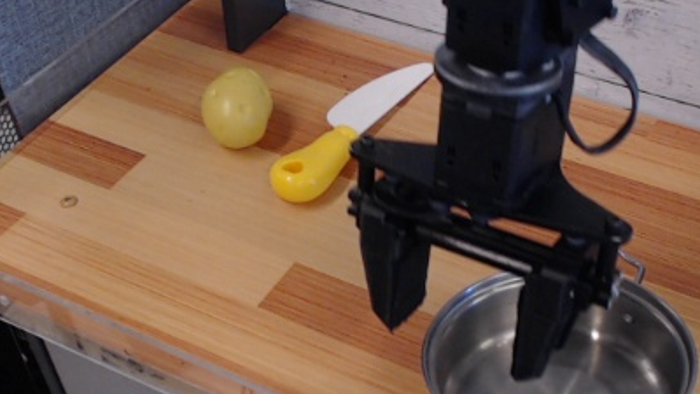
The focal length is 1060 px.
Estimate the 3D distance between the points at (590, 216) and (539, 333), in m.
0.044
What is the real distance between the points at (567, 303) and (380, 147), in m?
0.085
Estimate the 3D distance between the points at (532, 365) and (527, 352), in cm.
0.5
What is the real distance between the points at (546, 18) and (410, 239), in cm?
10.1
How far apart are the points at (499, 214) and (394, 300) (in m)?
0.062
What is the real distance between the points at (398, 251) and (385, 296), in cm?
2.0
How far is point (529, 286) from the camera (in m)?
0.347
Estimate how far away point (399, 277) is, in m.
0.383
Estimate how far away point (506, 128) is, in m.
0.326
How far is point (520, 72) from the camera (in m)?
0.314
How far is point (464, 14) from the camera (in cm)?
31.5
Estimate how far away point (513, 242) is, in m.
0.358
